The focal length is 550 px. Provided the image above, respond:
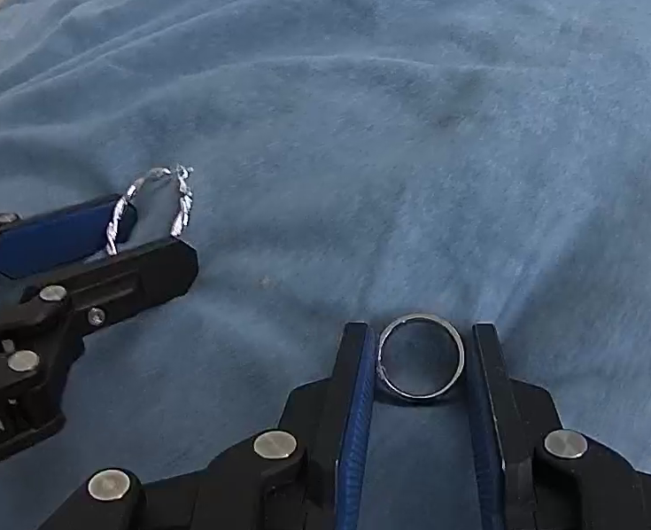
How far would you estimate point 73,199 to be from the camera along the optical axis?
0.194 meters

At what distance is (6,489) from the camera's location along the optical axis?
0.464ft

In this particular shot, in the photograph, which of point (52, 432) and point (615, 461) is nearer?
point (615, 461)

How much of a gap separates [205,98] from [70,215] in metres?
0.066

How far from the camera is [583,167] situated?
0.124 m

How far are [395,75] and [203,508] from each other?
0.139 m

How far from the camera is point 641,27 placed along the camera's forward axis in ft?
0.462

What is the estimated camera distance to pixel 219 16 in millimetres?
213

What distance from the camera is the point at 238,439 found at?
0.410 feet

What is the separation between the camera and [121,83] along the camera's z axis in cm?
22.0

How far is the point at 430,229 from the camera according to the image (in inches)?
5.20

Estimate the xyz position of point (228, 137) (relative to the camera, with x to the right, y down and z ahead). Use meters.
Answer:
(-0.033, -0.041, 0.177)

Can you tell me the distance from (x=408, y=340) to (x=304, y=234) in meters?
0.043

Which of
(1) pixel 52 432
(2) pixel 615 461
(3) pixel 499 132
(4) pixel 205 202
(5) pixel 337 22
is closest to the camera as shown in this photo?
(2) pixel 615 461

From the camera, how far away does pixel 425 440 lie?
109 mm

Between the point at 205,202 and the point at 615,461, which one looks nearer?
the point at 615,461

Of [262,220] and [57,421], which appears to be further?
[262,220]

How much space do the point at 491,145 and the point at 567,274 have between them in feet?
0.141

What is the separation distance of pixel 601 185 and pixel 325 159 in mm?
77

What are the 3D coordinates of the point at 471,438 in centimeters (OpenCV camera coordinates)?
(2.6, 3.3, 9.7)

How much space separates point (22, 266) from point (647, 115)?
0.200m

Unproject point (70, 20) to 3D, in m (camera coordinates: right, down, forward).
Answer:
(-0.161, -0.139, 0.282)

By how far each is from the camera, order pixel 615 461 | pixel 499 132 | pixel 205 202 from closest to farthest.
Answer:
pixel 615 461, pixel 499 132, pixel 205 202
